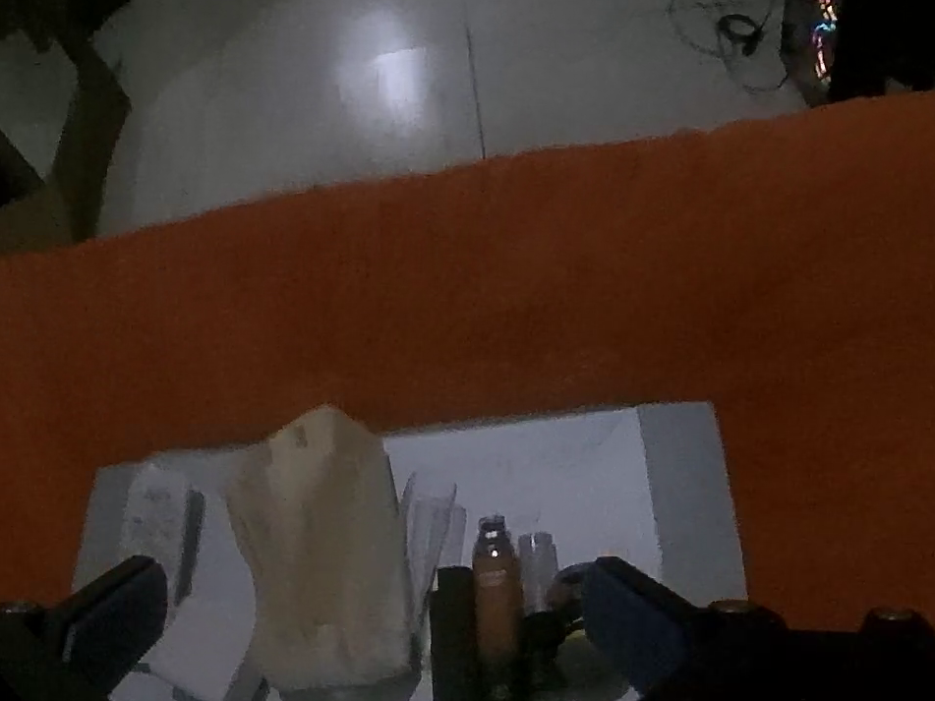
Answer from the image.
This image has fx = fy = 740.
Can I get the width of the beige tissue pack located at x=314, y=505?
In reality, the beige tissue pack located at x=314, y=505 is 87 mm wide.
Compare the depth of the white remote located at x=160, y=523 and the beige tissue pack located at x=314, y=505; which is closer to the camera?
The nearer to the camera, of the white remote located at x=160, y=523 and the beige tissue pack located at x=314, y=505, is the beige tissue pack.
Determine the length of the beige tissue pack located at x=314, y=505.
Based on the photo, the length of the beige tissue pack located at x=314, y=505 is estimated at 144 mm.
